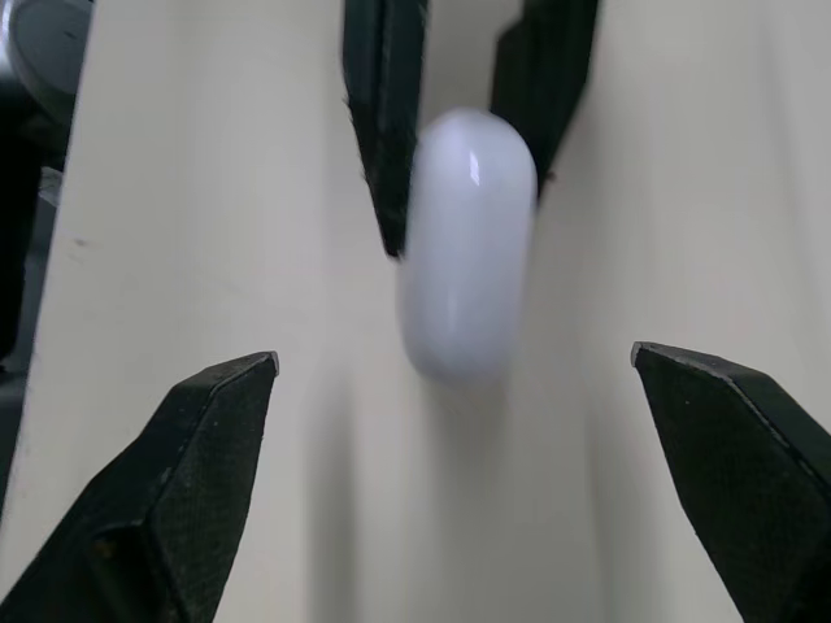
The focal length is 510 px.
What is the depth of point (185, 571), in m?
0.061
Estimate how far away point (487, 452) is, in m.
0.164
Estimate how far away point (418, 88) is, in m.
0.095
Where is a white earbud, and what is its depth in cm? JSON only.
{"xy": [474, 174], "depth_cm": 8.3}
